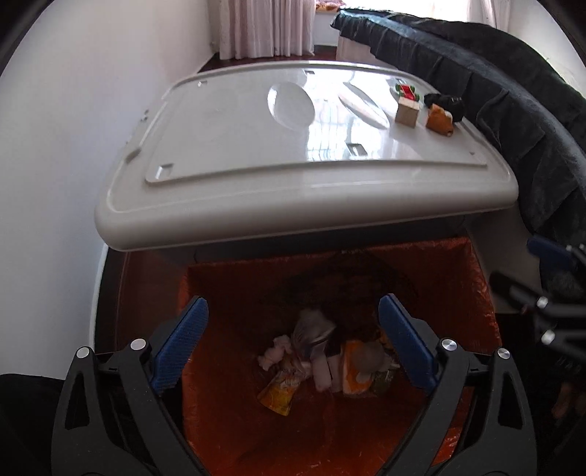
Compute the depth of the orange toy at pixel column 440, row 119 in camera coordinates. Round it.
=> 0.27 m, roughly.
Estimate the camera's range to the orange bag at pixel column 227, row 289. Round it.
=> Around 0.25 m.
Report the depth value at the wooden block at pixel column 407, row 112. Round it.
=> Maybe 0.27 m.
The red toy car at pixel column 405, row 92 or the white lid-topped box at pixel column 227, row 154, farther from camera?
=> The red toy car, by depth.
Which object has the greater depth, the spot at pixel column 427, row 214 or the spot at pixel column 297, row 347?
=> That's the spot at pixel column 297, row 347.
